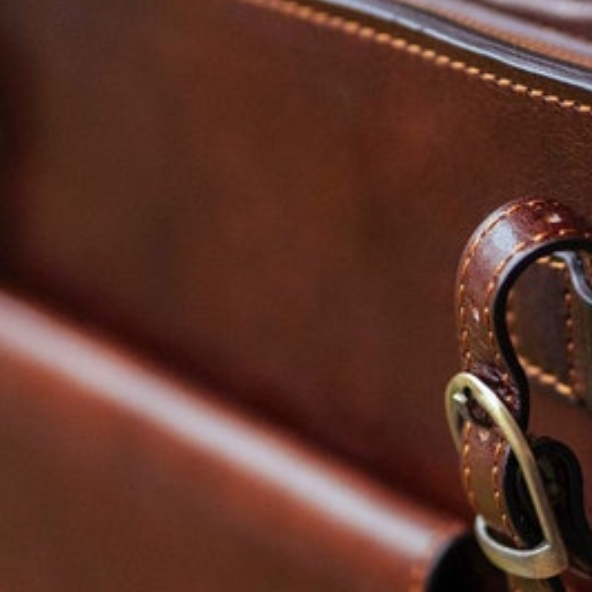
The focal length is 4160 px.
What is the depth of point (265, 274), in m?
0.762
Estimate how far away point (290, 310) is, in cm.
75.8
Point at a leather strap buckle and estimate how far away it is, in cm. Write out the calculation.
Pixel: (526, 470)
Endpoints: (470, 375), (544, 581)
Size in the image = √((544 − 470)² + (581 − 375)²) = 219 px
Real size ≈ 3.5 cm
Distance = focal length × real size / size in the image = 4160 × 3.5 / 219 = 66.5 cm
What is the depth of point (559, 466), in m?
0.671
